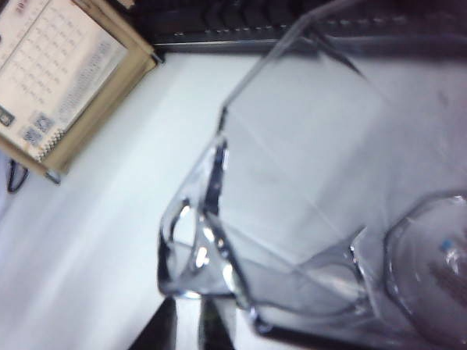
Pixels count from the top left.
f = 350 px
**Question:** Is the black keyboard seen at 225,10 on the gripper's line, within 0.02 m? Write 1 for yes and 0 for no.
**Answer:** 0

**Question:** If the end effector travels 0.17 m straight along where it's pointed, does it stop short of the black keyboard seen at 225,10? Write 1 for yes and 0 for no.
**Answer:** 1

**Question:** Which way should the end effector shift to line up with the brown-framed desk calendar seen at 46,69, left or right?
**Answer:** Pretty sure it's left.

